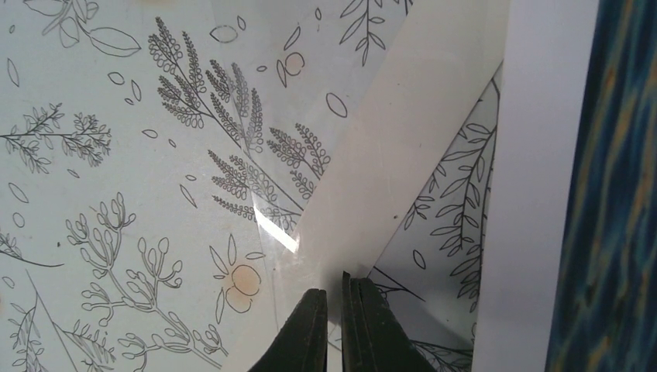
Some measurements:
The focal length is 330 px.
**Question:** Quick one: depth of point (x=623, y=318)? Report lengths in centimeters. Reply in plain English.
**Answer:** The z-distance from the camera to point (x=623, y=318) is 8 centimeters.

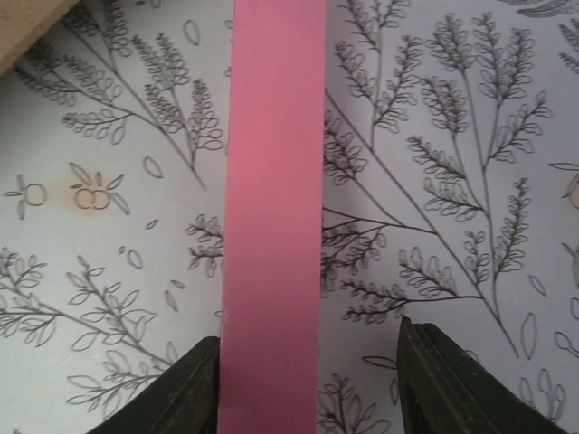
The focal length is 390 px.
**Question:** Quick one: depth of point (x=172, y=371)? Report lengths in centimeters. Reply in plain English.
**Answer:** The z-distance from the camera to point (x=172, y=371) is 7 centimeters.

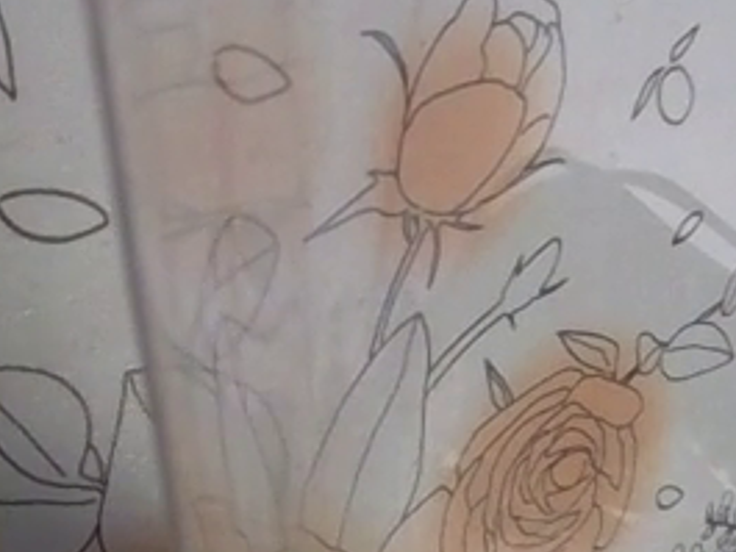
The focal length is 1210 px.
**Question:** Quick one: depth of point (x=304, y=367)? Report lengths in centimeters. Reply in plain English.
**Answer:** The z-distance from the camera to point (x=304, y=367) is 9 centimeters.

